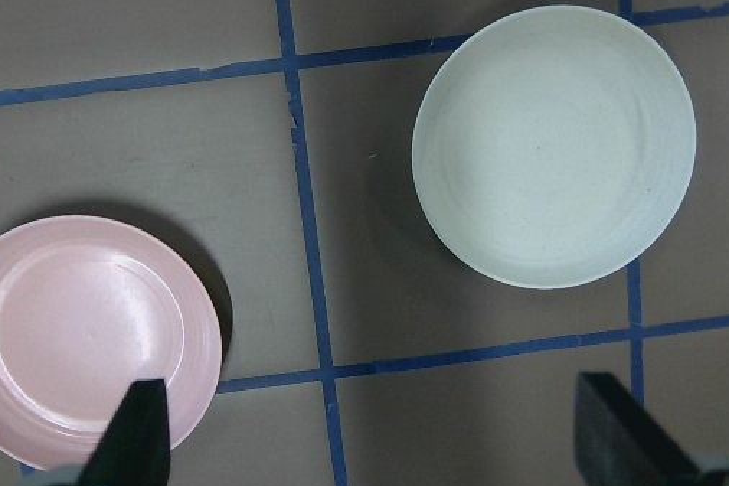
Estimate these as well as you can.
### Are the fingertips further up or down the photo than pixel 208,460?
up

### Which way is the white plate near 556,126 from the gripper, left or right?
right

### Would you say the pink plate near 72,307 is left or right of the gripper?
left

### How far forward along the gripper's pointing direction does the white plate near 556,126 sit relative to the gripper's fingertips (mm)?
~334 mm

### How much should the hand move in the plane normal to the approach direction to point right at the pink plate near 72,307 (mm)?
left 197 mm, then down 98 mm

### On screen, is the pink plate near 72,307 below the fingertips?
no

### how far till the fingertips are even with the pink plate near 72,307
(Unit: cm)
~33.1 cm

